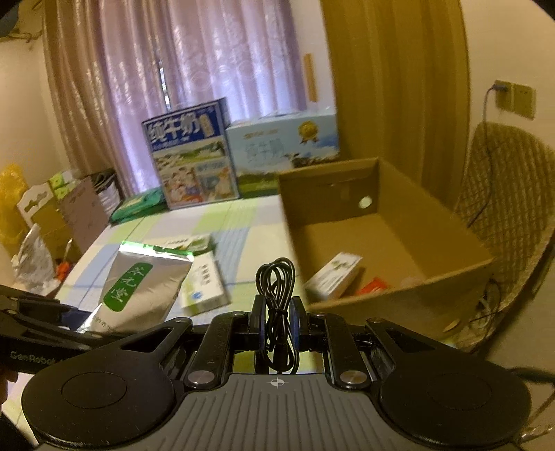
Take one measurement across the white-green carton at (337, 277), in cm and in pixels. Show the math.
True span ≈ 4.7 cm
Edge pixels: (325, 264), (347, 288)
Span in the image = √((347 - 325)² + (288 - 264)²) = 33 px
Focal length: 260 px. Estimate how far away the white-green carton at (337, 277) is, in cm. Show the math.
Depth = focal length × true span / span in the image = 260 × 4.7 / 33 = 37.0 cm
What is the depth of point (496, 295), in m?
0.538
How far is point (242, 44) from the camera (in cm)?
118.7
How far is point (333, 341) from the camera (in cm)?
7.6
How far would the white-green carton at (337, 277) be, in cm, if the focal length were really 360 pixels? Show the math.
Depth = focal length × true span / span in the image = 360 × 4.7 / 33 = 51.3 cm
